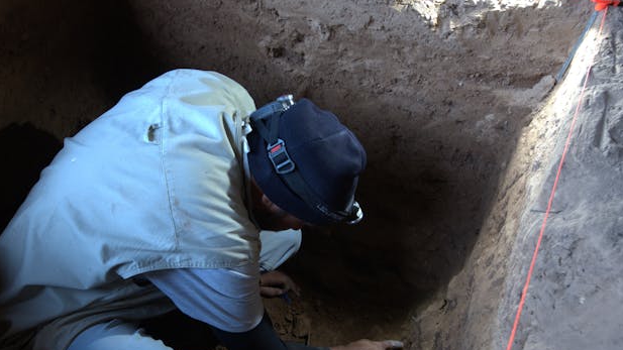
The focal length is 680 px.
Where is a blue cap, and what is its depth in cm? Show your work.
Location: (309, 164)
Opposite edges: (280, 113), (344, 221)
Size in pixels = sqrt((344 - 280)^2 + (221 - 113)^2) = 126 px
Physical size: about 23.1 cm
Distance = focal length * physical size / size in pixels = 680 * 23.1 / 126 = 124.7 cm
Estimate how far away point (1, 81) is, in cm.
164.4
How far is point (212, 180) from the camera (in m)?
1.273
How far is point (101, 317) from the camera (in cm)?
141.4
